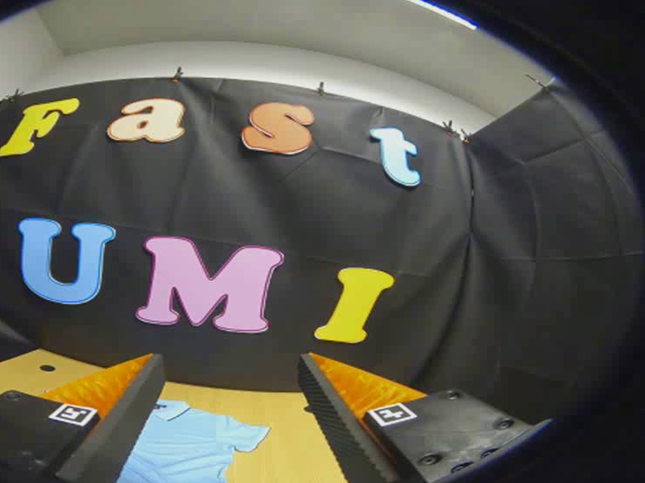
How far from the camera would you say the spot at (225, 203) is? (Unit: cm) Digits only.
69.4
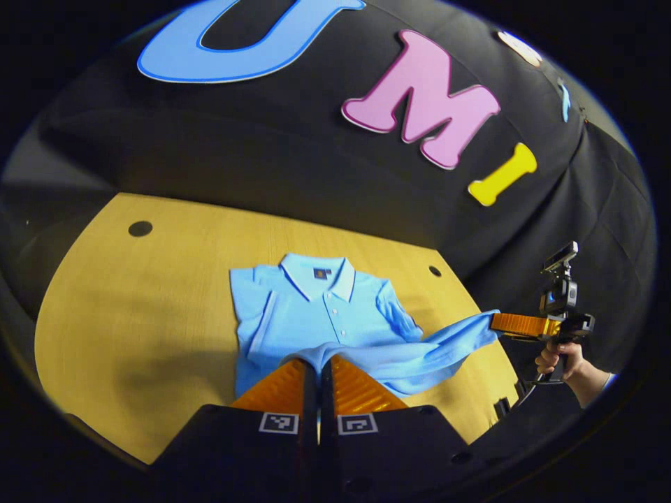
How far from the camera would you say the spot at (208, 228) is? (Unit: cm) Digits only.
43.7
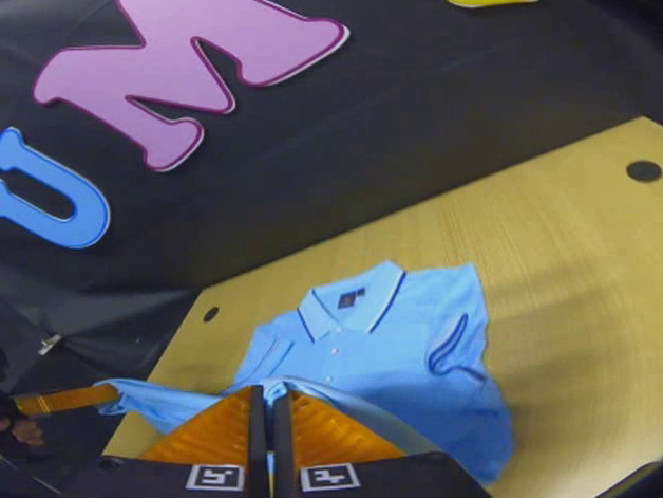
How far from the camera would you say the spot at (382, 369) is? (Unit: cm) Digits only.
36.6
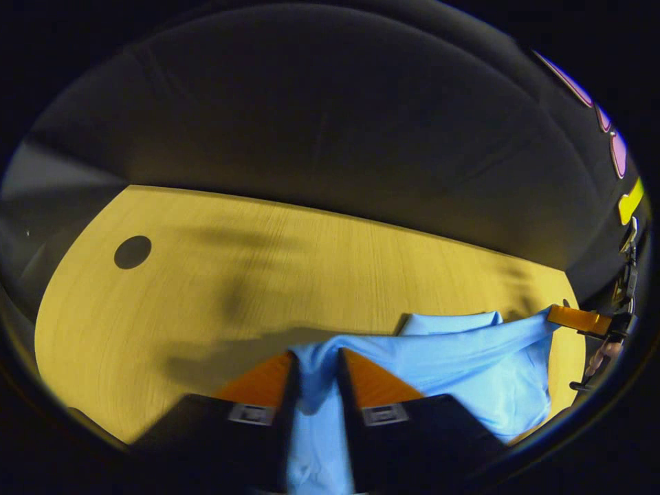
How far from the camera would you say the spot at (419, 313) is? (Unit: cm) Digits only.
21.7
